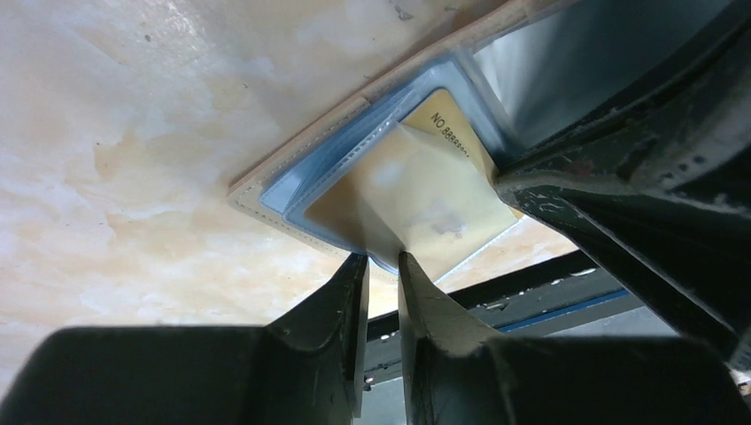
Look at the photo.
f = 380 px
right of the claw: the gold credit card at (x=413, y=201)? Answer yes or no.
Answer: Yes.
